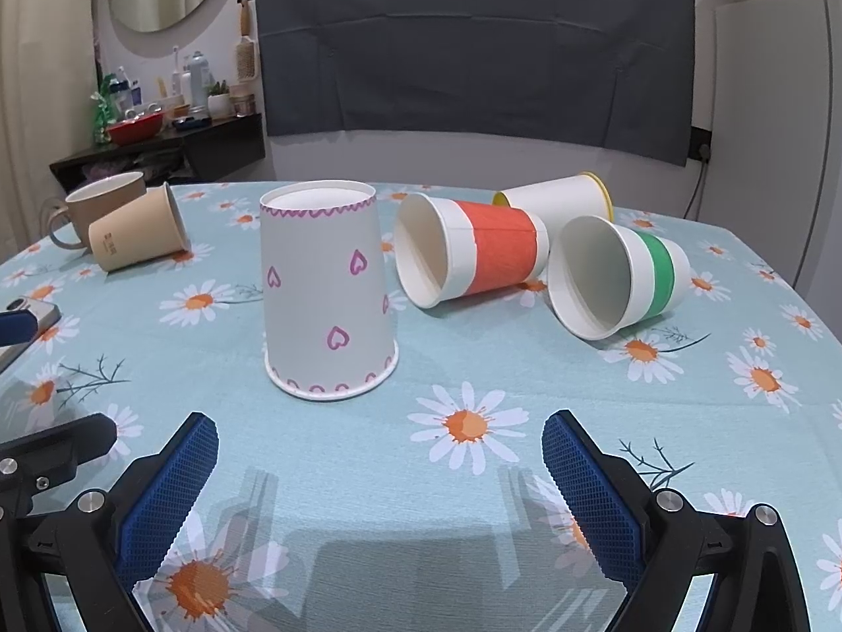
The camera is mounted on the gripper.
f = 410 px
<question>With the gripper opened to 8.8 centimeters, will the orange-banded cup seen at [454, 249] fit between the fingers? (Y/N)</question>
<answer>Y.</answer>
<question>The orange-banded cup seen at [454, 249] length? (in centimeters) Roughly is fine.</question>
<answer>~11 centimeters.</answer>
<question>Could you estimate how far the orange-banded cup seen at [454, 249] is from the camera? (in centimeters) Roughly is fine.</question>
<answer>~23 centimeters.</answer>
